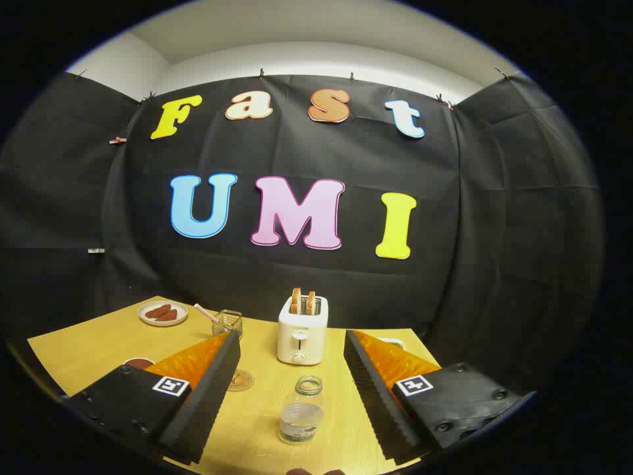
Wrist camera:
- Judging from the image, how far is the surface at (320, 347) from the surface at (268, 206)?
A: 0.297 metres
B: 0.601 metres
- B
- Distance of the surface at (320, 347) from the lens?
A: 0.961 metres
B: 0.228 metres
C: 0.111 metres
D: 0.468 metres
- D
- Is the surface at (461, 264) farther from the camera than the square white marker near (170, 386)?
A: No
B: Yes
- B
